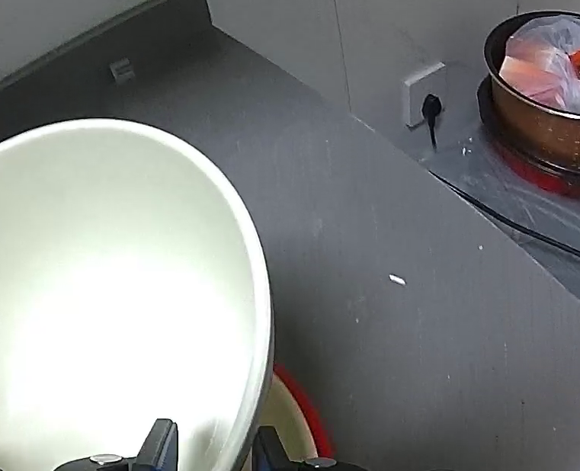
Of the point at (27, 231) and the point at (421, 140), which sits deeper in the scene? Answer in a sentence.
Between the point at (27, 231) and the point at (421, 140), the one lying at greater depth is the point at (421, 140).

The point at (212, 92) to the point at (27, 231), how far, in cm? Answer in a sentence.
From the point at (212, 92) to the point at (27, 231) it is 29.7 cm.

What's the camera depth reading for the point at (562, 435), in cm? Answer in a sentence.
Relative to the camera, the point at (562, 435) sits at a depth of 23.6 cm.

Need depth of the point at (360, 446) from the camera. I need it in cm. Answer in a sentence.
The point at (360, 446) lies at roughly 24.7 cm from the camera.

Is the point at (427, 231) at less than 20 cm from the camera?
nope

